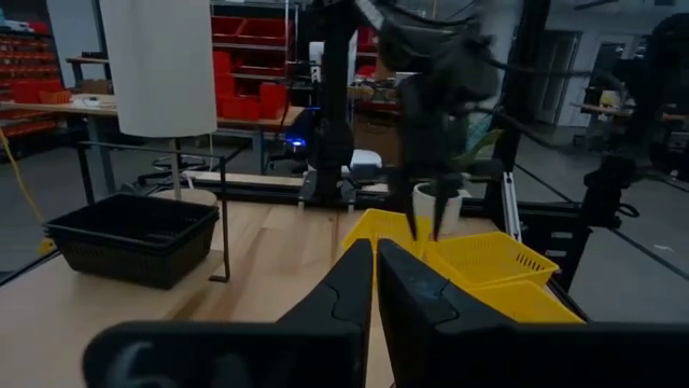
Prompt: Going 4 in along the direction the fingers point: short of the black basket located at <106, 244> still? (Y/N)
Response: Y

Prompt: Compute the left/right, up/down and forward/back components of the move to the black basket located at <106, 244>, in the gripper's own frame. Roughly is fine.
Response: 11 in to the left, then 5 in down, then 9 in forward

